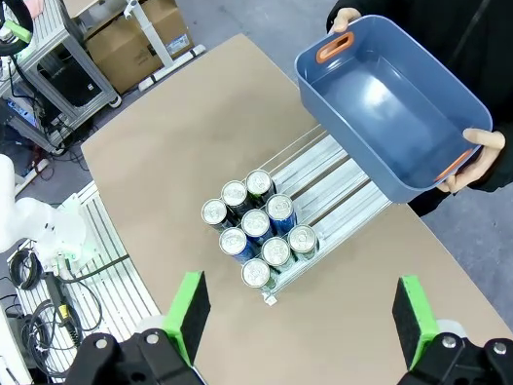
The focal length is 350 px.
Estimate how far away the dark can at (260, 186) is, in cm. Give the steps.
Physical span ≈ 5.1 cm
Edges: (249, 192), (272, 181)
Span in pixels = √((272 − 249)² + (192 − 181)²) = 25 px
Depth = focal length × physical span / span in pixels = 350 × 5.1 / 25 = 71.4 cm
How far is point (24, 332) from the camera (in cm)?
82.5
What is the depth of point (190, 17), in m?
2.224
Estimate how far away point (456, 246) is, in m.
1.600
